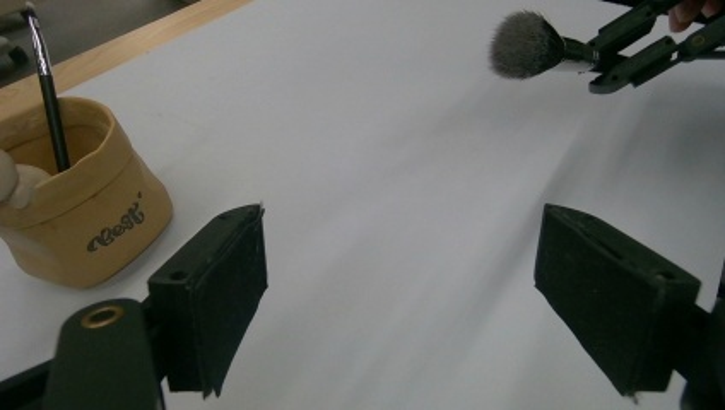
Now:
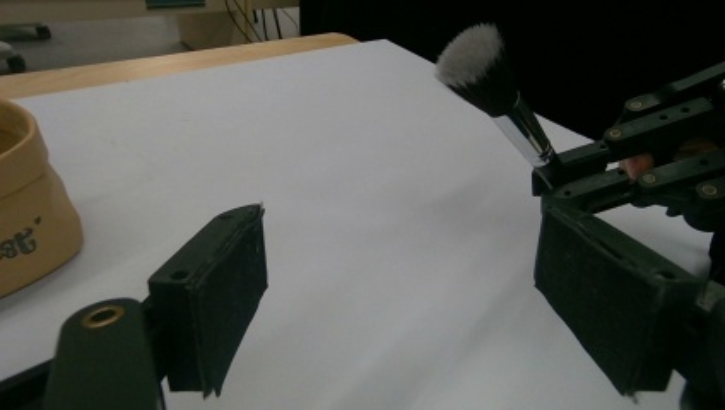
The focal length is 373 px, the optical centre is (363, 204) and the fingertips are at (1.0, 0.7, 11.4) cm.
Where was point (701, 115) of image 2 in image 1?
out of view
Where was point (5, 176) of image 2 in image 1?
[109, 164]
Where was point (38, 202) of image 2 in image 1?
[135, 180]
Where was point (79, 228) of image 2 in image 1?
[167, 195]
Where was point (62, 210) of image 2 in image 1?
[152, 183]
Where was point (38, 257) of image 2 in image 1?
[148, 224]
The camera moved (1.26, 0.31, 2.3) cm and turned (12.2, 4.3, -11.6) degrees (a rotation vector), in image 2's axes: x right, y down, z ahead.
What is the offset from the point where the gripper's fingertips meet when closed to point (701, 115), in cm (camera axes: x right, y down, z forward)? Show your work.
Match in image 1: out of view, so can't triangulate
Depth by eye ≈ 18.3 cm
Right of the camera ≈ 16.8 cm
Down from the camera ≈ -4.4 cm
Offset = (right, down, depth) - fingertips = (16.8, -4.4, 18.3) - (1.0, 0.7, 11.4) = (15.8, -5.1, 6.9) cm
Is that point where the fingertips would close? no
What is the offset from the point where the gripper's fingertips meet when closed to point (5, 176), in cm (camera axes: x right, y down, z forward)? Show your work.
Match in image 1: (109, 164)
Lens distortion: small
Corrected for the turn = (109, 164) rotated by (-12.2, -4.3, 11.6) degrees = (76, 188)
Parallax in x = 76 - 5 = 71 px
Pixels from centre = 76 - 363 = -287 px
Depth = (focal length · move right - pixels from centre · move ahead) / parallax = (373 · 1.26 - (-287) · 2.3) / 71 = (469.98 - (-660.1)) / 71 = 1130.08 / 71 = 15.9 cm
Right of the camera = (x - centre x) · depth / focal length = (5 - 363) · 15.9 / 373 = -15.3 cm
Down from the camera = (y - centre y) · depth / focal length = (176 - 204) · 15.9 / 373 = -1.2 cm
Offset = (right, down, depth) - fingertips = (-15.3, -1.2, 15.9) - (1.0, 0.7, 11.4) = (-16.3, -1.9, 4.5) cm
Is that point where the fingertips would close? no
